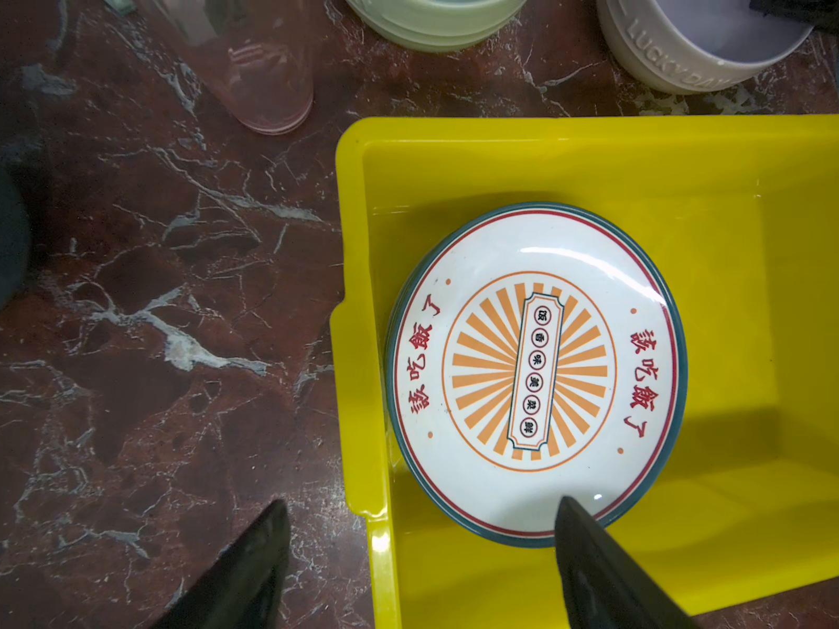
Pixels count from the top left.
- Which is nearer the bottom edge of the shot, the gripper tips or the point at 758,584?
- The point at 758,584.
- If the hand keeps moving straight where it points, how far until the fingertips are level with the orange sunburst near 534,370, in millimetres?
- Approximately 133 mm.
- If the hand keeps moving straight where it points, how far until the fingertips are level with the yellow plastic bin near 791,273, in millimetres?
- Approximately 206 mm.
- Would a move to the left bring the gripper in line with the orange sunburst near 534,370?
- Nope.
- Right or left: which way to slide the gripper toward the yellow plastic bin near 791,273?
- Right.
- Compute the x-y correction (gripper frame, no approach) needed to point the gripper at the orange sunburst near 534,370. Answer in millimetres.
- 77 mm to the right, then 50 mm down.
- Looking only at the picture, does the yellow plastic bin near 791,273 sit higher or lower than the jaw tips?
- Higher.
